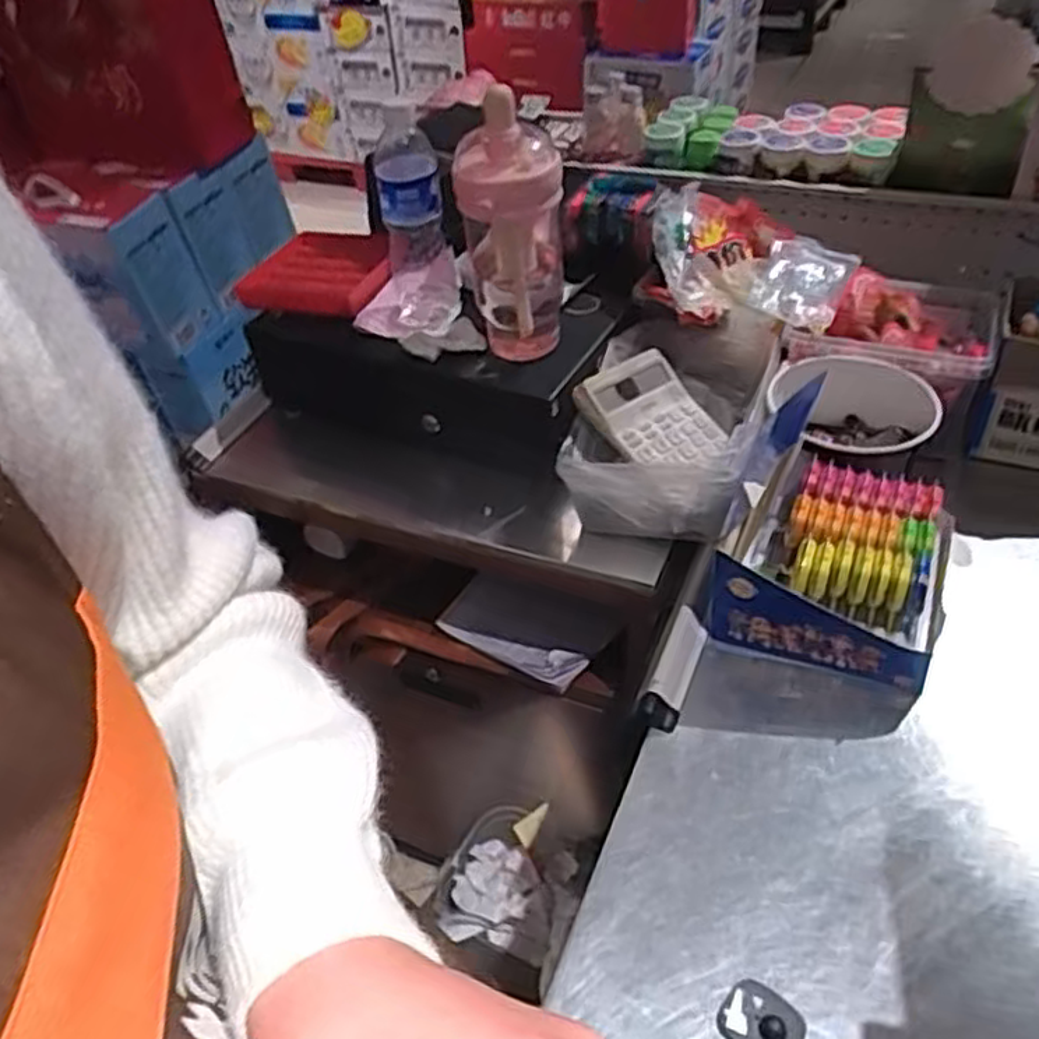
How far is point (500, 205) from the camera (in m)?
0.782
